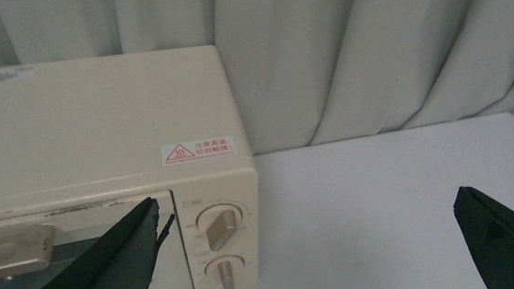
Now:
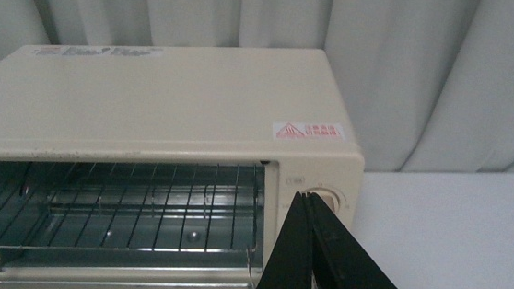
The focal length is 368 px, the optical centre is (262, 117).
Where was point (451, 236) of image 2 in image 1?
[359, 201]
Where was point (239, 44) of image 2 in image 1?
[122, 50]
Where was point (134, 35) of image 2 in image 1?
out of view
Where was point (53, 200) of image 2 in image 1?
out of view
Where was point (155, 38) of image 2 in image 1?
[21, 56]
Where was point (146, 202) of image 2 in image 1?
hidden
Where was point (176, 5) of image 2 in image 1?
[37, 17]
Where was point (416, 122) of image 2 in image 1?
[317, 100]
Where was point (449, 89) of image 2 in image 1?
[341, 67]
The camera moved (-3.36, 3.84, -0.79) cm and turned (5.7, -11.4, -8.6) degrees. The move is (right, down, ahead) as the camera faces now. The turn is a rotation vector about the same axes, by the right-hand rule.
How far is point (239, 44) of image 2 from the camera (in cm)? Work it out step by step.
Same point in image 1: (122, 50)
Lens distortion: small
With the camera's turn undone = (122, 50) rotated by (-5.7, 11.4, 8.6) degrees = (210, 76)
Shift in y = 76 - 44 = 32 px
Pixels from centre = 76 - 117 = -41 px
Depth = (focal length * move down - pixels from centre * move ahead) / shift = (368 * 3.84 - (-41) * (-0.79)) / 32 = (1413.12 - 32.39) / 32 = 1380.73 / 32 = 43.1 cm
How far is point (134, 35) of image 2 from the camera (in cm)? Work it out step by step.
Same point in image 1: out of view, so can't triangulate
Depth by eye: about 43.7 cm
